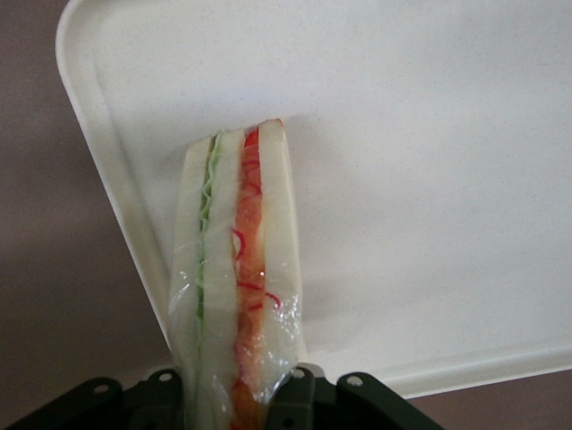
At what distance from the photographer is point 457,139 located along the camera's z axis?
18.8 cm

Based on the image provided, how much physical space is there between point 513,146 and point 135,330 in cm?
25.1

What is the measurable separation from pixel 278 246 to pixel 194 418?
0.060 metres

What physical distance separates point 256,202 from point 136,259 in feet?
0.337

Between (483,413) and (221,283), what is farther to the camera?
(483,413)

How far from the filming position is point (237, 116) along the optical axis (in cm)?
17.8

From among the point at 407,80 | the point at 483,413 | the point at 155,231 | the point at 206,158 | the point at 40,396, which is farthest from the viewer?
the point at 483,413

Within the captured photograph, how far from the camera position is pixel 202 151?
156mm

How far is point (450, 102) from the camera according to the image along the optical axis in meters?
0.181

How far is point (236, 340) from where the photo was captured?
108 mm

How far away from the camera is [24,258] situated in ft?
0.665

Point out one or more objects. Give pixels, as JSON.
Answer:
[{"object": "film-wrapped sandwich", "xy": [236, 288]}]

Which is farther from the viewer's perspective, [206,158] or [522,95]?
[522,95]

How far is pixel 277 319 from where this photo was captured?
0.112m

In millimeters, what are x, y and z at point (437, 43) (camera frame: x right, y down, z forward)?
(74, -84, 171)

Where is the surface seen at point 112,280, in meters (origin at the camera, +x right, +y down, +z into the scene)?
(-0.105, 0.040, 0.211)

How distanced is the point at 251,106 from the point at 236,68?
19 millimetres

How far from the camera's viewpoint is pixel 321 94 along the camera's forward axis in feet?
0.579
